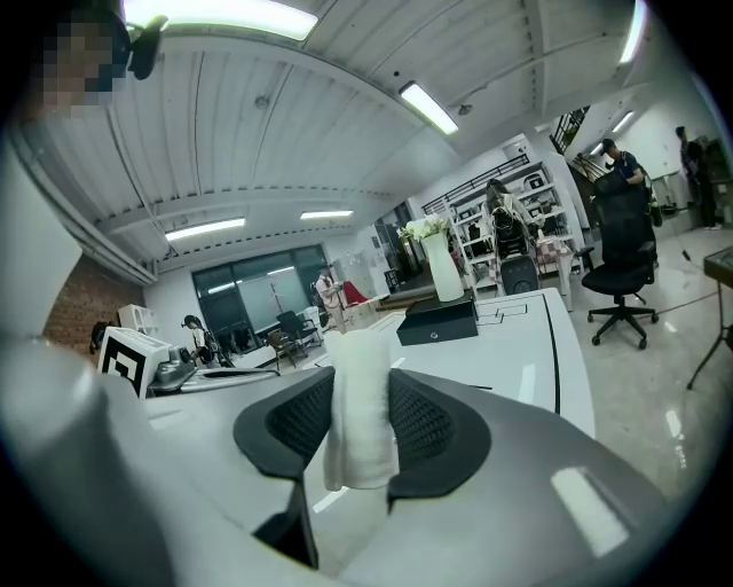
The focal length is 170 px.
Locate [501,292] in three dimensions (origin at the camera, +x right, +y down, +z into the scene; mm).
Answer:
(1601, 63, 1740)

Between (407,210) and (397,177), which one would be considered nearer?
(397,177)

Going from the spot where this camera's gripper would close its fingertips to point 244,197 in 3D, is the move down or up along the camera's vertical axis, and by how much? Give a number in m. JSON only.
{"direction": "up", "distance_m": 1.378}

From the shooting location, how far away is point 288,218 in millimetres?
3504

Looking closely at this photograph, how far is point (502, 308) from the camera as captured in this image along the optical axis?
481 millimetres

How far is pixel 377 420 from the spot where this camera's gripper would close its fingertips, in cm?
3.4

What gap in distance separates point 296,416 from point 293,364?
3.434 metres

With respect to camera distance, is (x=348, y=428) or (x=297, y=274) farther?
(x=297, y=274)

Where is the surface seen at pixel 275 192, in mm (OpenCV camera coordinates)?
(-1450, -1537, 2391)

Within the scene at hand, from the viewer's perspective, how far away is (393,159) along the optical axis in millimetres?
2734

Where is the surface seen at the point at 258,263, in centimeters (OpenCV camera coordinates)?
(-278.6, -63.6, 404.7)

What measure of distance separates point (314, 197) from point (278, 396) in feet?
11.028

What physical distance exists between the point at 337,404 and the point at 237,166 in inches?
106.36

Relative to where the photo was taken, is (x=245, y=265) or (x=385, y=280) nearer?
(x=245, y=265)

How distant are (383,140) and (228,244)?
12.659 ft

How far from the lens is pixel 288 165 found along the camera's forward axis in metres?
2.021

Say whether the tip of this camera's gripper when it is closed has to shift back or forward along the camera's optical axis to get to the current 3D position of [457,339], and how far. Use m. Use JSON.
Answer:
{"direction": "forward", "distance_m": 0.330}

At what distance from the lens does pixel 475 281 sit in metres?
3.361

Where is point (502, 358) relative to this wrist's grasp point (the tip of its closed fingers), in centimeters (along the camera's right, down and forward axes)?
(28.8, 9.2, 18.0)

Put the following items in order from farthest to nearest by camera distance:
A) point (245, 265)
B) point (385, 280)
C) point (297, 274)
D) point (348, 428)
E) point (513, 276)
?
point (385, 280) → point (297, 274) → point (245, 265) → point (513, 276) → point (348, 428)

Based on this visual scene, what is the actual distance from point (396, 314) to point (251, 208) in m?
3.129

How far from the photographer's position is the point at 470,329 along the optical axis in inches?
16.34

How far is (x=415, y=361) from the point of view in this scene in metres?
0.428

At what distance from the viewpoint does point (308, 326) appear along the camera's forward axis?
3.908 metres

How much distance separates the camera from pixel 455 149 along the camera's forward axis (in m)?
2.686

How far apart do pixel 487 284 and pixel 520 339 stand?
336.9 cm

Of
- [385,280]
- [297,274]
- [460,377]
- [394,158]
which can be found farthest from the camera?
[385,280]
